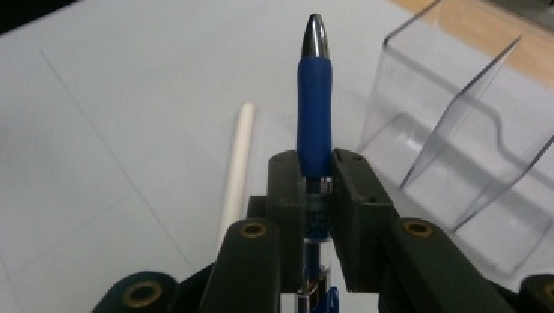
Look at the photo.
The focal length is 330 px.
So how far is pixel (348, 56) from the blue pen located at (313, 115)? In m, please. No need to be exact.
roughly 0.23m
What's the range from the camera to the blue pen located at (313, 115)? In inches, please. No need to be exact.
roughly 4in
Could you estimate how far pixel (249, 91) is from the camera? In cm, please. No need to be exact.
roughly 28cm
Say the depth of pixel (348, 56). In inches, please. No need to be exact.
roughly 12in
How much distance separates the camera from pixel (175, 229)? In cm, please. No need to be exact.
roughly 22cm
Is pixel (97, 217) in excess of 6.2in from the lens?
yes
